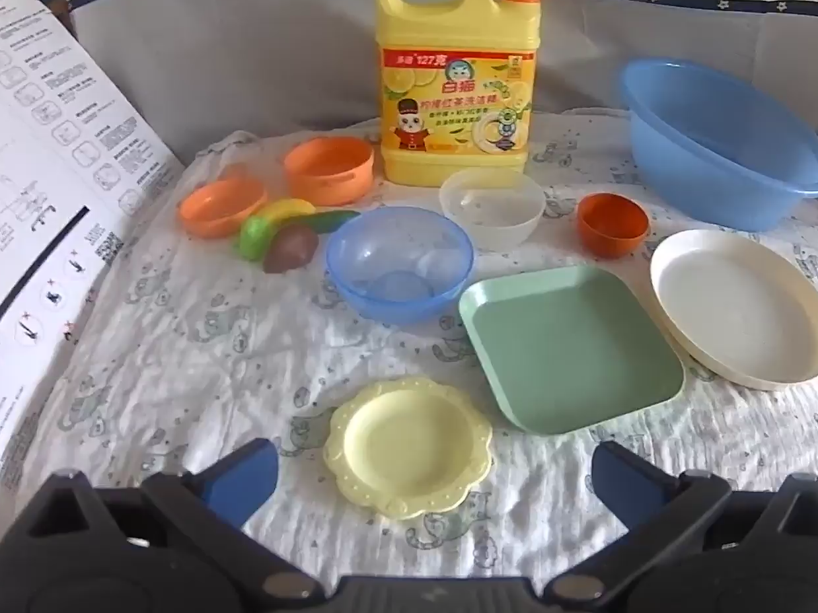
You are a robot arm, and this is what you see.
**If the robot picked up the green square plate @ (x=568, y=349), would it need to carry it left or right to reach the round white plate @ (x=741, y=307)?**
right

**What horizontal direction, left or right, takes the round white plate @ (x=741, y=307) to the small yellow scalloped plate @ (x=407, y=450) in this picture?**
left

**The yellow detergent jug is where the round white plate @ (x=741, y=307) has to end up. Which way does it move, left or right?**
left

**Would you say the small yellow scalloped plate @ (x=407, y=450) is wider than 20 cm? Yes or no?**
no

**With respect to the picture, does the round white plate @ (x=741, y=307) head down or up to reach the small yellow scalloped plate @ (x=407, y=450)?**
down

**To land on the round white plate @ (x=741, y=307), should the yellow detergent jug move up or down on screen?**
down

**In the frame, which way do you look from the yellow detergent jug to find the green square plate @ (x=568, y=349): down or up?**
down

